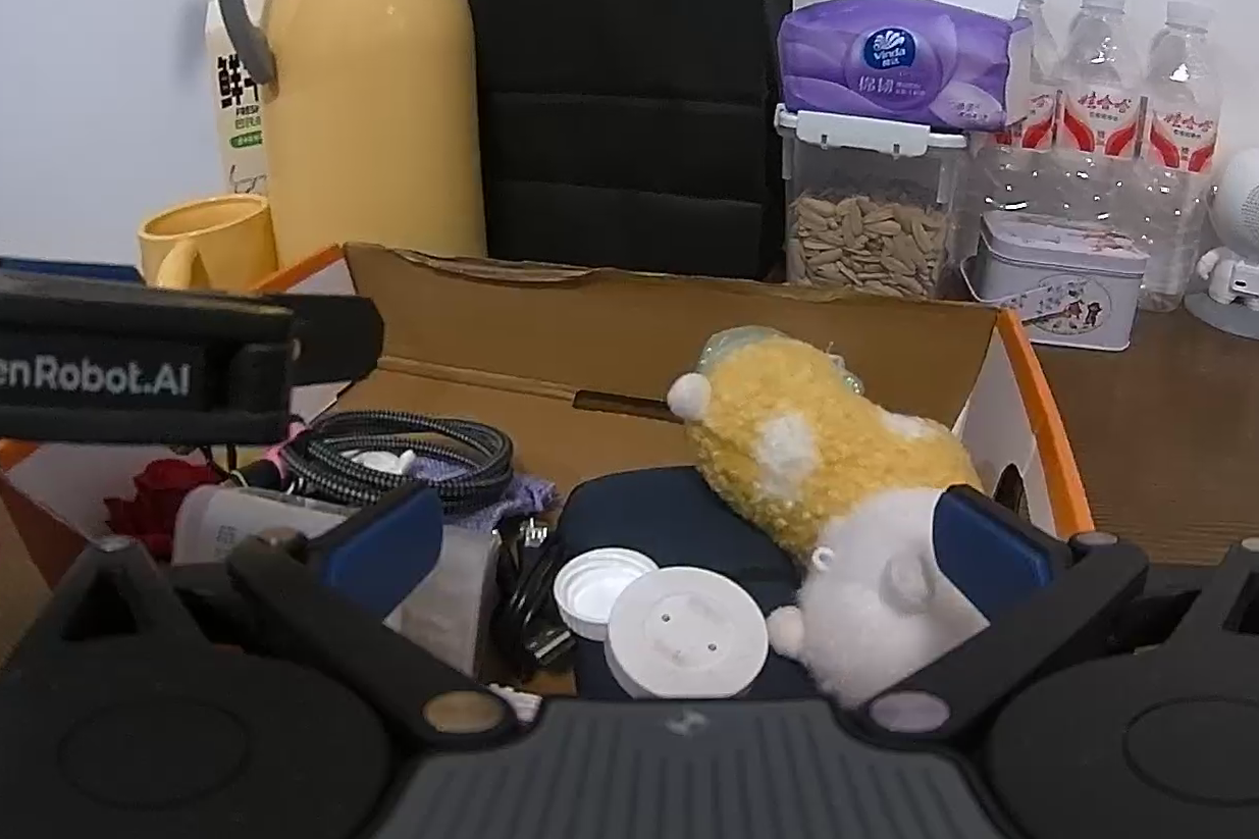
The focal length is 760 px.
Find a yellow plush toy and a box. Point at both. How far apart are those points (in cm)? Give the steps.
Yellow plush toy: pixel (787, 437), depth ≈ 21.8 cm
Box: pixel (872, 189), depth ≈ 42.8 cm
Difference in the image plane ≈ 13.2 cm
Depth difference = 42.8 - 21.8 = 21.0 cm
Distance = √(difference in the image plane² + depth difference²) = √(13.2² + 21.0²) = 24.8 cm
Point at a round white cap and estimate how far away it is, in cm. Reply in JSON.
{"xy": [685, 630], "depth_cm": 17.5}
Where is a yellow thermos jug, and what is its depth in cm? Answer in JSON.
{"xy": [357, 55], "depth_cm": 36.3}
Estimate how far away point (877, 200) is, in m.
0.43
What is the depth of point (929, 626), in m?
0.15
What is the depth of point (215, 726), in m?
0.05
